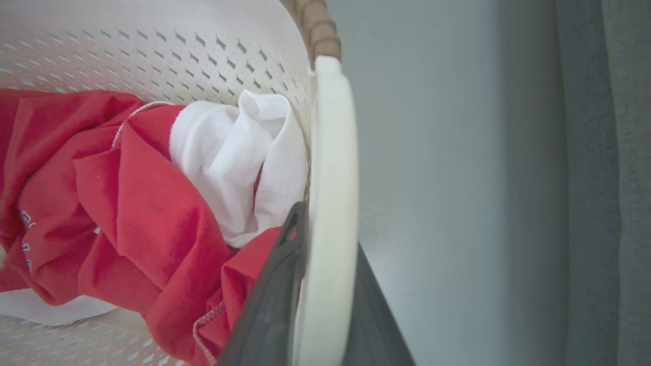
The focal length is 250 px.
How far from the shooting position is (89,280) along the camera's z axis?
0.468ft

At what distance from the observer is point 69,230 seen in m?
0.15

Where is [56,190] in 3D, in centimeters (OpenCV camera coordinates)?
(-16.5, -0.8, 14.5)

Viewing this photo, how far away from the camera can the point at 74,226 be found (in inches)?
5.78

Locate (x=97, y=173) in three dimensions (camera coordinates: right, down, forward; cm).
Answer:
(-13.0, -1.7, 13.8)

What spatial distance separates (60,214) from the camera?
144mm

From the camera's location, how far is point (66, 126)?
15.1cm

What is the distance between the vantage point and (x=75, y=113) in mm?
154

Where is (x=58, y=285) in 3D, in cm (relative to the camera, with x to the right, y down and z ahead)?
(-16.9, 5.2, 14.8)

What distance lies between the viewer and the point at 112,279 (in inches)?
5.84

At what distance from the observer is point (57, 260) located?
0.482 feet

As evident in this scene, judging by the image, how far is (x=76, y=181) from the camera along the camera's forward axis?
0.15 meters
